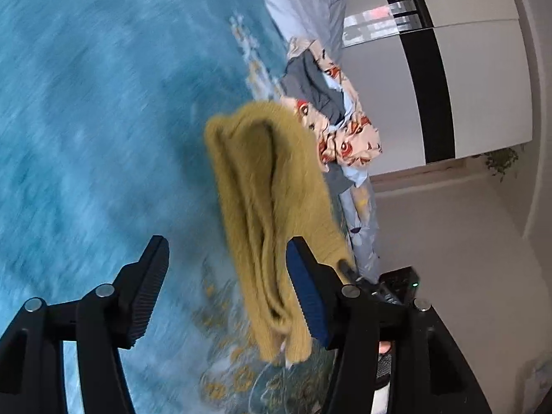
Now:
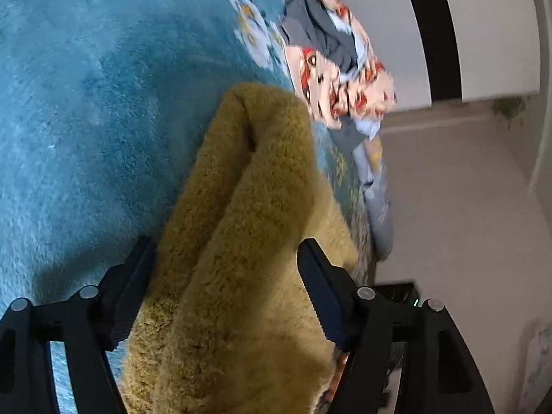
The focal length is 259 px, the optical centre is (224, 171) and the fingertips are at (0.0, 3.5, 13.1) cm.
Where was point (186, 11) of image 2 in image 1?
[214, 59]
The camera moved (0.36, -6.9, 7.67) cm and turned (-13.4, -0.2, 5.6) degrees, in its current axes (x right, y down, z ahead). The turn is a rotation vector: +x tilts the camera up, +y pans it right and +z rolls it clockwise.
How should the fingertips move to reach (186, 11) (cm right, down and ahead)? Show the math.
Same point in image 1: (214, 59)
Lens distortion: too large to triangulate
Estimated depth ≈ 17.5 cm
Right of the camera ≈ -3.0 cm
Down from the camera ≈ -12.7 cm
From the fingertips = (right, down, depth) − fingertips = (-3.0, -12.7, 17.5) − (0.0, 3.5, 13.1) = (-3.0, -16.2, 4.4) cm
Is that point where the fingertips would close? no
